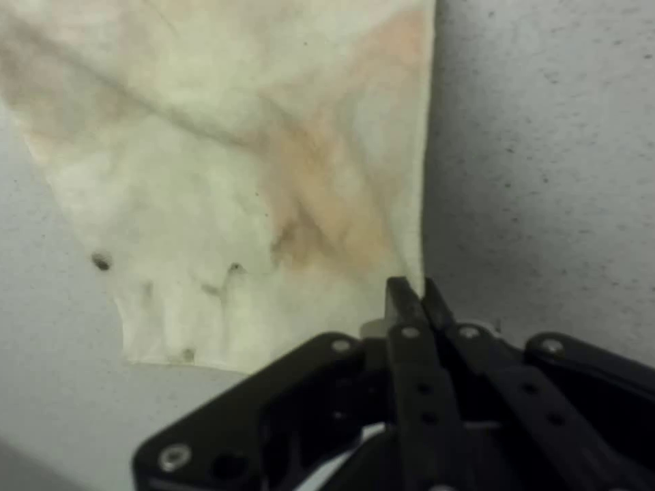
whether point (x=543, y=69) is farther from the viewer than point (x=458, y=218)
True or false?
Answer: false
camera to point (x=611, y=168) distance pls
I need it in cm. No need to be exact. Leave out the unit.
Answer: 23
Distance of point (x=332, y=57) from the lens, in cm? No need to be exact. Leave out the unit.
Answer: 23
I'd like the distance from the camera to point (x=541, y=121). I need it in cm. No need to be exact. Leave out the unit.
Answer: 23
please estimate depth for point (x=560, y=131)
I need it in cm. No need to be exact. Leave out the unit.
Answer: 23
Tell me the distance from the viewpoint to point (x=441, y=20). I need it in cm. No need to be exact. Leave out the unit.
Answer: 23
